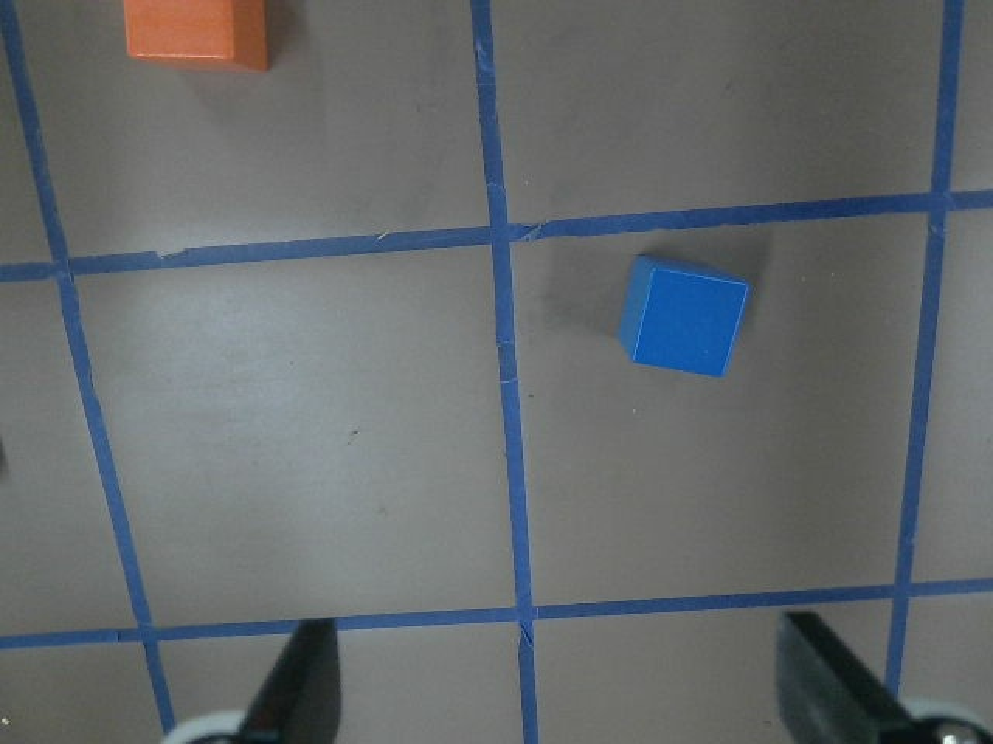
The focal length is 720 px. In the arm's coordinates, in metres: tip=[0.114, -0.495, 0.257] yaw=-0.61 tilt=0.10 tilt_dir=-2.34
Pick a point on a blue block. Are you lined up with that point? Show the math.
Blue block: pixel (685, 309)
Going straight down, the gripper lands at: (527, 377)
Offset right in the image: about 0.076 m
Offset up in the image: about 0.045 m
Image right, in the arm's axes = (cos(yaw), sin(yaw)) = (cos(-0.61), sin(-0.61)) = (0.820, -0.573)
Image up, in the arm's axes = (-sin(yaw), cos(yaw)) = (0.573, 0.820)
Move = offset right * image right + offset up * image up = 0.076 * (0.820, -0.573) + 0.045 * (0.573, 0.820) = (0.088, -0.007) m
Goal = tip + move = (0.114, -0.495) + (0.088, -0.007) = (0.202, -0.502) m
Distance to move = sqrt(0.088^2 + (-0.007)^2) = 0.088 m
Lined up (within 0.02 m)? 0.088 >= 0.02, so no
